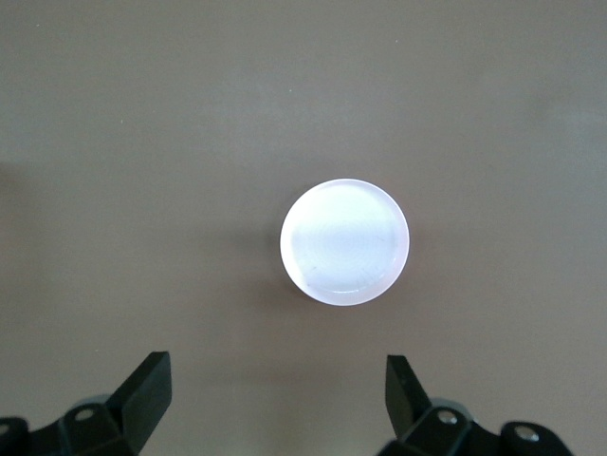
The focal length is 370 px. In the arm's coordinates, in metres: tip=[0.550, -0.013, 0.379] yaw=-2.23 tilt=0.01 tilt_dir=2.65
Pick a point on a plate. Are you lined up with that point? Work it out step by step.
Plate: pixel (344, 235)
Where the gripper would land: (295, 237)
Error right in the image ≈ 0.073 m
Error up in the image ≈ 0.001 m
Image right, in the arm's axes = (cos(yaw), sin(yaw)) = (cos(-2.23), sin(-2.23)) = (-0.612, -0.790)
Image up, in the arm's axes = (-sin(yaw), cos(yaw)) = (0.790, -0.612)
Move = error right · image right + error up · image up = 0.073 · (-0.612, -0.790) + 0.001 · (0.790, -0.612) = (-0.044, -0.058) m
New position = tip + move = (0.550, -0.013) + (-0.044, -0.058) = (0.506, -0.071) m
Length of the move = √((-0.044)² + (-0.058)²) = 0.073 m
Lined up (within 0.02 m)? 0.073 ≥ 0.02, so no
